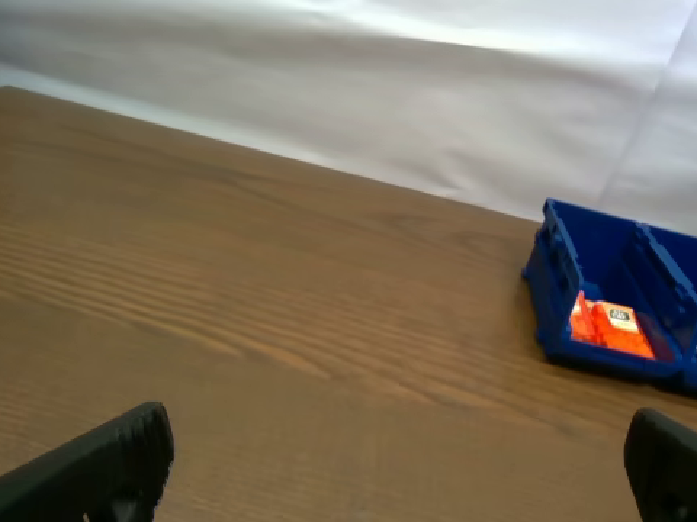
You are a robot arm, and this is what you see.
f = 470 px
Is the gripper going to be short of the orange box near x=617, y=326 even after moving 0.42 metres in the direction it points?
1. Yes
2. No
2.
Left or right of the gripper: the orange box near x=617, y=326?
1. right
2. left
1.
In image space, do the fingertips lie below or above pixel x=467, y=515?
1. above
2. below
1.
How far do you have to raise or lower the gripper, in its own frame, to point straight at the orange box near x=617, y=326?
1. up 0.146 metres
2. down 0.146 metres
2.
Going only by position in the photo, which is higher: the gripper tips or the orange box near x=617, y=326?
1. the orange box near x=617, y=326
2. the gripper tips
1.
